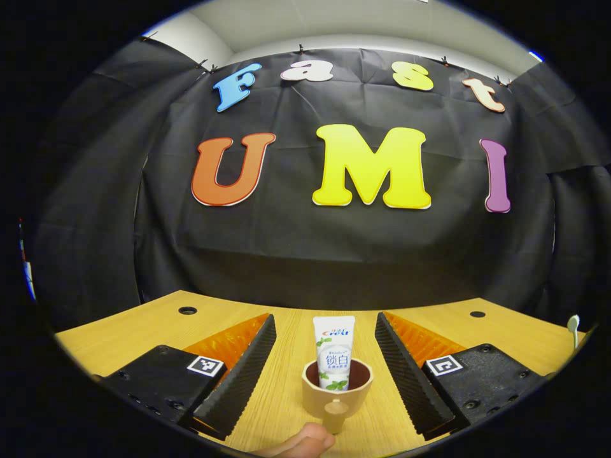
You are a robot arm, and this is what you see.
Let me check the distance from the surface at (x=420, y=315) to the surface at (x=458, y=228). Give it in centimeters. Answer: About 31.4 cm.
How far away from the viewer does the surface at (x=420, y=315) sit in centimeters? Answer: Looks like 43.8 cm.
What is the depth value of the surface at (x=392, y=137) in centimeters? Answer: I'd estimate 53.7 cm.
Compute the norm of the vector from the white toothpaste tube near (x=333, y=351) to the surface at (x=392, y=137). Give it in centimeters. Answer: It's about 64.2 cm.
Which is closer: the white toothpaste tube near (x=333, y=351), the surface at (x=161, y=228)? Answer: The white toothpaste tube near (x=333, y=351), it seems.
